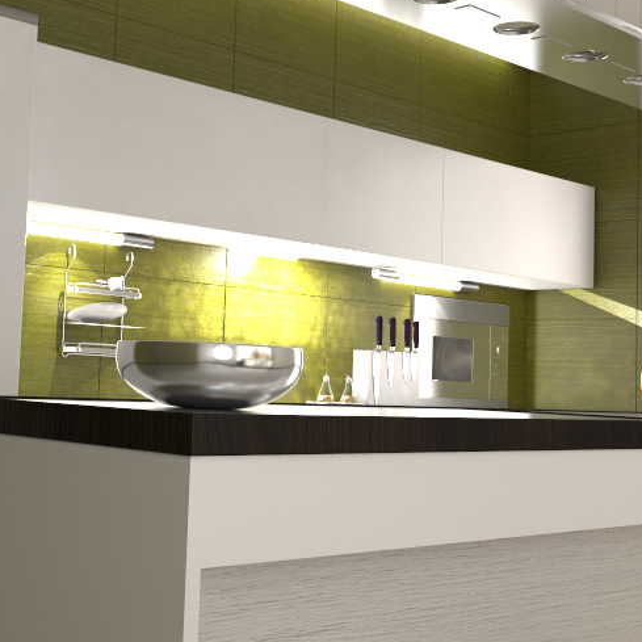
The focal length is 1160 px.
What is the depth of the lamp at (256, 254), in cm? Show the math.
Endpoints: (227, 253), (298, 256)
Real span ≈ 25.1 cm
Span in pixels = √((298 − 227)² + (256 − 253)²) = 71 px
Depth = focal length × real span / span in pixels = 1160 × 25.1 / 71 = 410.1 cm
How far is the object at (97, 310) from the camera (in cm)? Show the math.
Endpoints: (68, 311), (127, 311)
Real span ≈ 17.6 cm
Span in pixels = 127 − 68 = 59 px
Depth = focal length × real span / span in pixels = 1160 × 17.6 / 59 = 346.0 cm
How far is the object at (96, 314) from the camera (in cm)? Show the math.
Endpoints: (66, 316), (127, 310)
Real span ≈ 18.6 cm
Span in pixels = √((127 − 66)² + (316 − 310)²) = 61 px
Depth = focal length × real span / span in pixels = 1160 × 18.6 / 61 = 353.7 cm
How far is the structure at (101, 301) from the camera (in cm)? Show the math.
Endpoints: (74, 244), (74, 356)
Real span ≈ 34.4 cm
Span in pixels = 356 − 244 = 112 px
Depth = focal length × real span / span in pixels = 1160 × 34.4 / 112 = 356.3 cm
